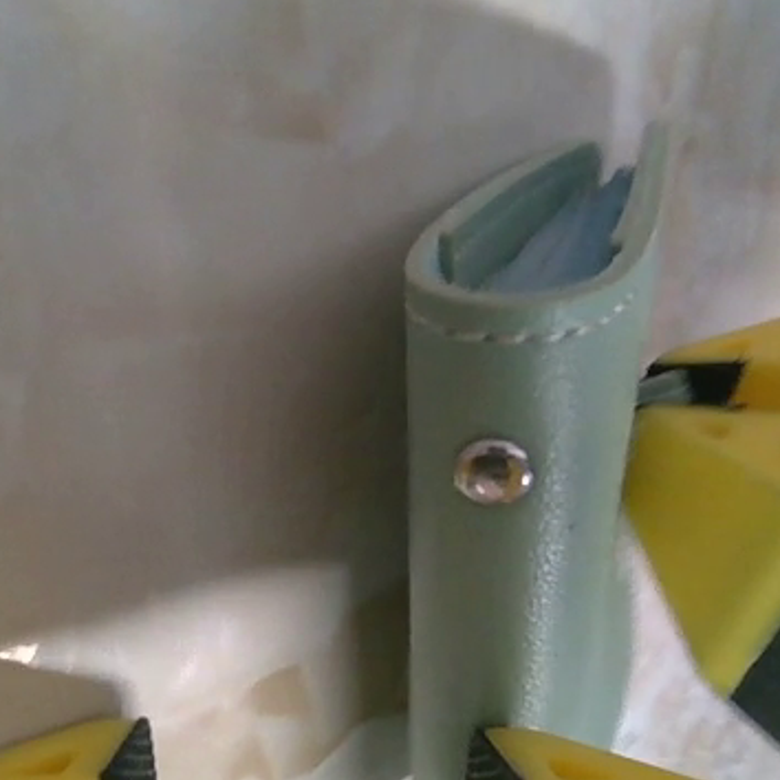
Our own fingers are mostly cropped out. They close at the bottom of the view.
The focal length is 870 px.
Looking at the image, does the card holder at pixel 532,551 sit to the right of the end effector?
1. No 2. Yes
2
